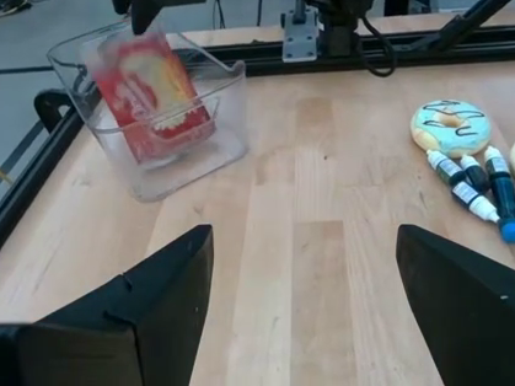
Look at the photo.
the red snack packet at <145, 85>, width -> Approx. 9.3 centimeters
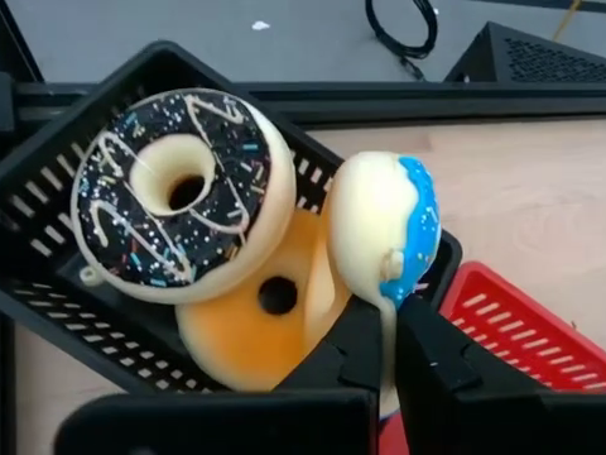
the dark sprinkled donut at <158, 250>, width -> Approx. 7.1 centimeters
